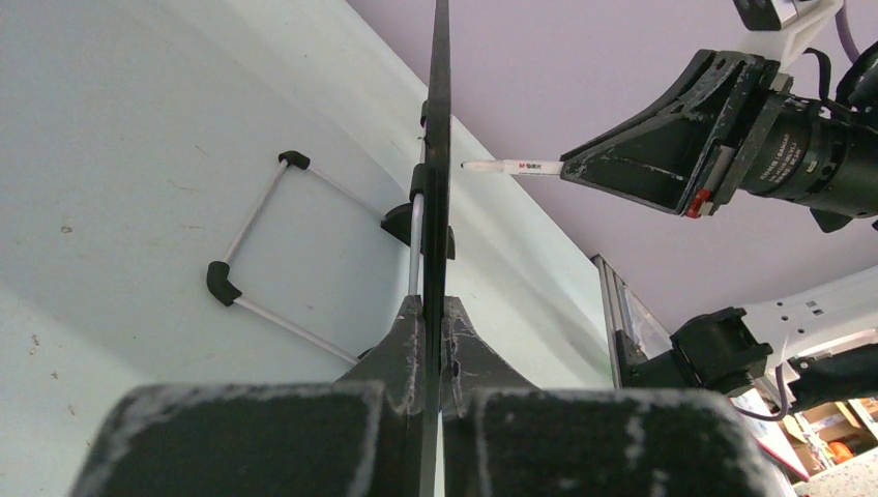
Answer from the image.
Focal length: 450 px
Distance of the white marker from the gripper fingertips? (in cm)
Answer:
19.4 centimetres
